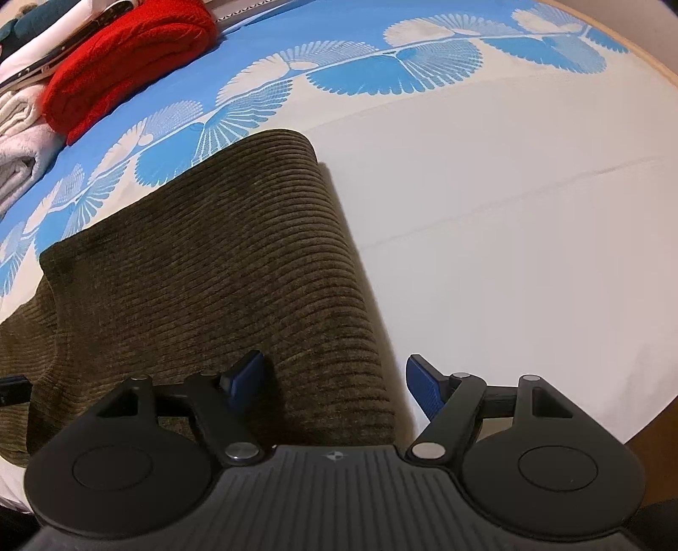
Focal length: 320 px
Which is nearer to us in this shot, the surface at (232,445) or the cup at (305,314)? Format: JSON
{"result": null}

What's the spatial distance between the surface at (385,150) and the surface at (494,69) (cm)? Format: JSON
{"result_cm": 25.5}

The folded red garment at (127,59) — depth (cm)? Format: JSON
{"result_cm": 57.1}

